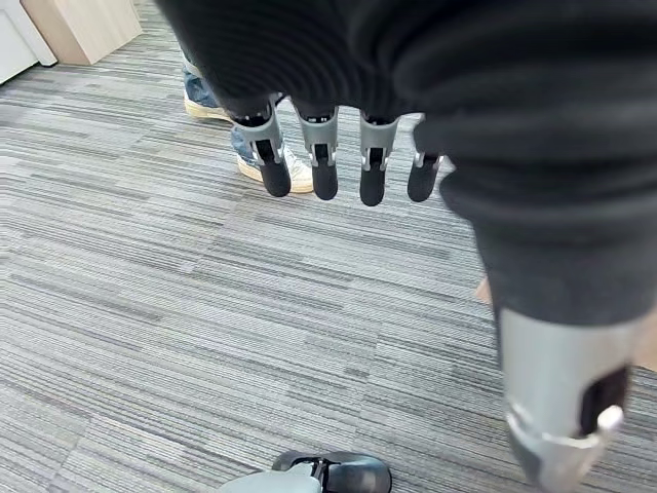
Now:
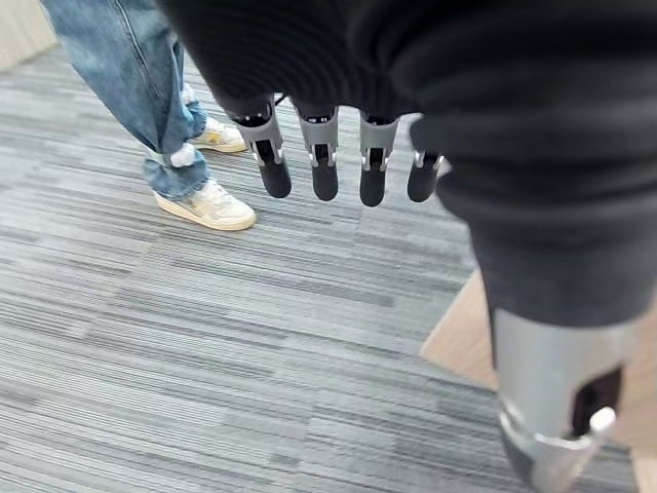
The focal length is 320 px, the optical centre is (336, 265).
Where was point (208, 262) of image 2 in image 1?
[284, 218]
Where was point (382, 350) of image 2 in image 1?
[439, 294]
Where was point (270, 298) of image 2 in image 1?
[338, 248]
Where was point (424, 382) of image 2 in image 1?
[478, 322]
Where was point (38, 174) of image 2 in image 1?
[141, 145]
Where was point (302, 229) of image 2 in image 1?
hidden
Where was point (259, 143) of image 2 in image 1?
on the gripper
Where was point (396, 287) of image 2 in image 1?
[453, 242]
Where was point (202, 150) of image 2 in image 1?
hidden
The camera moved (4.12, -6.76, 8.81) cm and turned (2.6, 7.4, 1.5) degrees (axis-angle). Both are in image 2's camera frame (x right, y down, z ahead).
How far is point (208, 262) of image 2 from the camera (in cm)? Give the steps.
In image 1: (284, 218)
Lens distortion: small
With the camera's turn undone = (284, 218) rotated by (-2.6, -7.4, -1.5) degrees = (240, 234)
Parallax in x = 240 − 208 = 32 px
Pixels from centre = 240 − 336 = -96 px
Depth = (focal length × move right − pixels from centre × move ahead) ÷ parallax = (320 × 4.12 − (-96) × 8.81) ÷ 32 = (1318.4 − (-845.76)) ÷ 32 = 2164.16 ÷ 32 = 67.6 cm
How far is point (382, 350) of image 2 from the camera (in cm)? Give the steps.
In image 1: (439, 294)
Lens distortion: small
With the camera's turn undone = (439, 294) rotated by (-2.6, -7.4, -1.5) degrees = (396, 305)
Parallax in y = 305 − 350 = -45 px
Pixels from centre = 305 − 265 = 40 px
Depth = (focal length × move down − pixels from centre × move ahead) ÷ parallax = (320 × (-6.76) − 40 × 8.81) ÷ (-45) = (-2163.2 − 352.4) ÷ (-45) = -2515.6 ÷ (-45) = 55.9 cm
